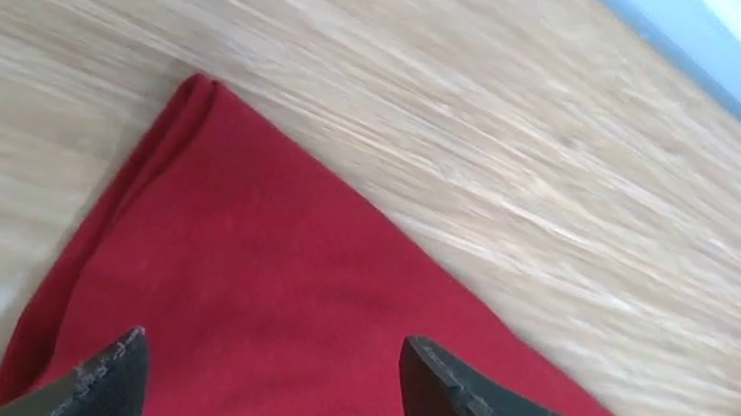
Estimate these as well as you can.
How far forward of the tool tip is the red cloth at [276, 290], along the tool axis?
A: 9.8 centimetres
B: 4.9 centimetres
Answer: B: 4.9 centimetres
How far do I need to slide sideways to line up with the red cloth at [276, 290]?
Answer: left by 0.2 centimetres
